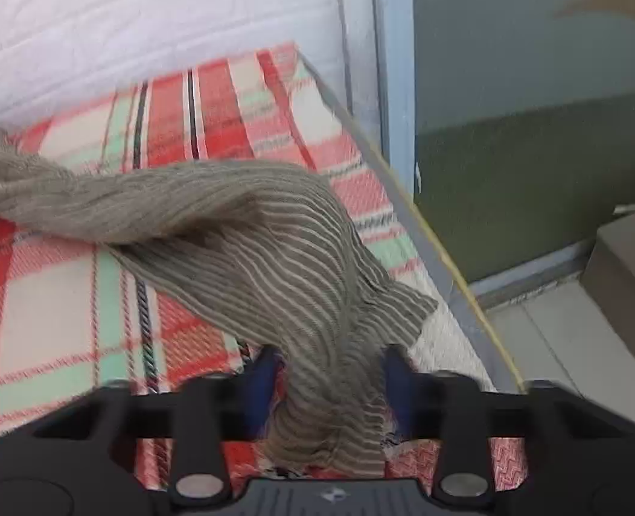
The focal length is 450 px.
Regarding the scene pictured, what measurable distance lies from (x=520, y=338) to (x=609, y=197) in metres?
0.375

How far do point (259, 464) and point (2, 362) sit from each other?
0.183 meters

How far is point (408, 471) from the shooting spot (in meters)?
0.133

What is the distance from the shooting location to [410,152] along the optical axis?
61.7 cm

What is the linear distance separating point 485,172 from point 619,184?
0.401 meters

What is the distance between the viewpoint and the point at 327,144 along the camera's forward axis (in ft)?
0.955

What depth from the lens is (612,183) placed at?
2.652 feet

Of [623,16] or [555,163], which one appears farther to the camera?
[555,163]

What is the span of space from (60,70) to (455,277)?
49.0 centimetres

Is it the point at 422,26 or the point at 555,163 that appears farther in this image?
the point at 555,163

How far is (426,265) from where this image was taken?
21.1cm

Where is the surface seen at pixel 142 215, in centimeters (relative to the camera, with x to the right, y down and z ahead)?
(-9.0, -2.1, 21.9)

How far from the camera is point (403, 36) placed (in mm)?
489

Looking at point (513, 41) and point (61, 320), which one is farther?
point (513, 41)

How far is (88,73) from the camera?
0.449 metres

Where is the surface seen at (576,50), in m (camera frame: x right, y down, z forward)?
(0.401, -0.324, 0.566)

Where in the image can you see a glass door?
(563, 66)

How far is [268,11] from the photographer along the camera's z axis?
1.525ft
